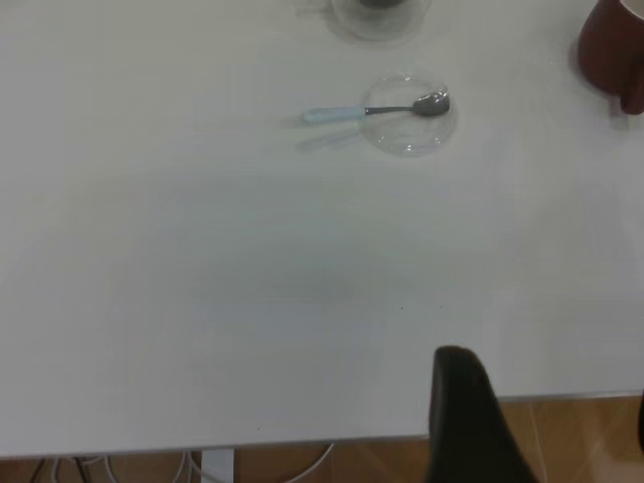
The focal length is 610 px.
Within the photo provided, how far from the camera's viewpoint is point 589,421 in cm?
124.0

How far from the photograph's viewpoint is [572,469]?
1.199 metres

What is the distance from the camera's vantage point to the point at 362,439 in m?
0.444

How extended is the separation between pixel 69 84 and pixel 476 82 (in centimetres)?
37.7

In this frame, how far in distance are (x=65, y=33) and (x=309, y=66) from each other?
0.239 meters

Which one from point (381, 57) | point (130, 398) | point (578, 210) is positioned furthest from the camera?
point (381, 57)

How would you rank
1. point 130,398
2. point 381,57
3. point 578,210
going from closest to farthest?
1. point 130,398
2. point 578,210
3. point 381,57

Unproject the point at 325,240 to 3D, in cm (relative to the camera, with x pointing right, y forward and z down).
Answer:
(-0.3, 50.9, -0.6)

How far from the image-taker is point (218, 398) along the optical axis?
455mm

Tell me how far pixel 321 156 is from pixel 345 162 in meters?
0.022

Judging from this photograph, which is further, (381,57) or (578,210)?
(381,57)

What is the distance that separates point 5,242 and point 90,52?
0.203 metres

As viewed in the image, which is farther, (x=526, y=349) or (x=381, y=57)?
(x=381, y=57)

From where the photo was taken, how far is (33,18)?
2.004ft

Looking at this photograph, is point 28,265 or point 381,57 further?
point 381,57

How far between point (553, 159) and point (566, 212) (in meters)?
0.053

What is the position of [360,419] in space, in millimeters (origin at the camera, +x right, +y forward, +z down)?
(23, 449, 124)

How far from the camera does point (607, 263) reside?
501 mm

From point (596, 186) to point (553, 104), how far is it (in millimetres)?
89

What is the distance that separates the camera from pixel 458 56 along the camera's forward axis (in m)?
0.590

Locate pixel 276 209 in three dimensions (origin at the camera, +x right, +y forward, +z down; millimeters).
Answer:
(-45, 522, -33)

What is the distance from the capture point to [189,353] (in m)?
0.470

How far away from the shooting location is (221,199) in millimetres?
526
